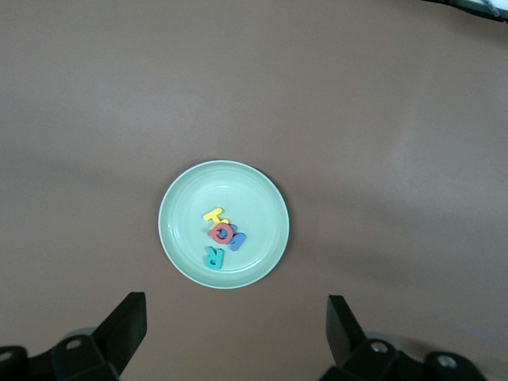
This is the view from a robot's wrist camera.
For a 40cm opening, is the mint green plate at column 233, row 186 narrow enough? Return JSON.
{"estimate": true}
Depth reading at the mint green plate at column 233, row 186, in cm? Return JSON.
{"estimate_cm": 48.1}
